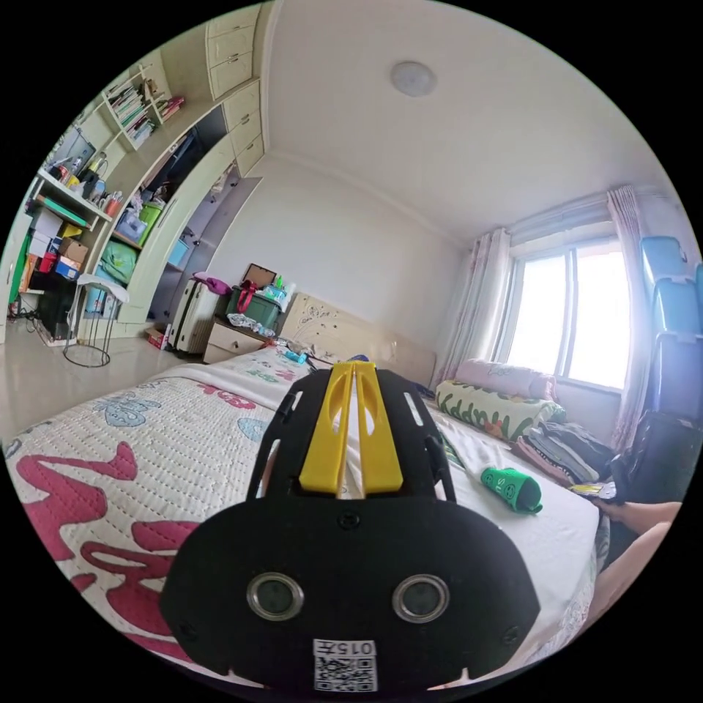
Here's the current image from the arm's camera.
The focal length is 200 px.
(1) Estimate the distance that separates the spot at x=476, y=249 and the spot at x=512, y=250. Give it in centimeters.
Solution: 98.3 cm
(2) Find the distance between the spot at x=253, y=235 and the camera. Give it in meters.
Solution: 3.584 m
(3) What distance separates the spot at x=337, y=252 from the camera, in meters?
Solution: 4.178 m
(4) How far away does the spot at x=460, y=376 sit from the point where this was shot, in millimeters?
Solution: 3072 mm
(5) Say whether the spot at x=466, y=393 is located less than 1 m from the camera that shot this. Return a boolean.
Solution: false
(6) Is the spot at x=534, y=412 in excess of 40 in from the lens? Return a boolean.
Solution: true
